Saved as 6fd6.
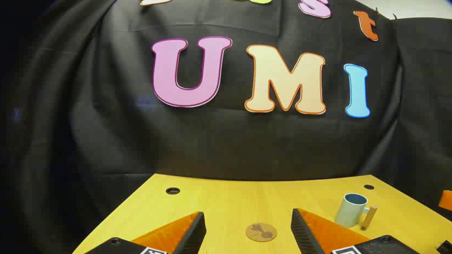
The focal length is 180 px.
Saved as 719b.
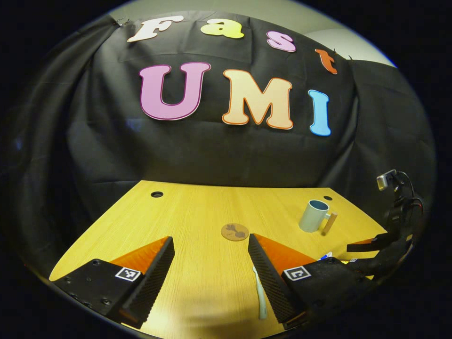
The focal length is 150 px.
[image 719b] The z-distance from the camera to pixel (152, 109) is 52 centimetres.
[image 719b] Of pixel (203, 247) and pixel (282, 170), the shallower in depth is pixel (203, 247).
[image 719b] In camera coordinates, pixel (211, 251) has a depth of 30 centimetres.
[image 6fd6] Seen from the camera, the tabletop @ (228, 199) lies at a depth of 51 centimetres.
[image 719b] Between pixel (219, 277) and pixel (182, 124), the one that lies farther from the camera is pixel (182, 124).
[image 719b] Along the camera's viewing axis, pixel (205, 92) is 53 centimetres out.
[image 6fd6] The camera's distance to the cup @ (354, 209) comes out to 29 centimetres.
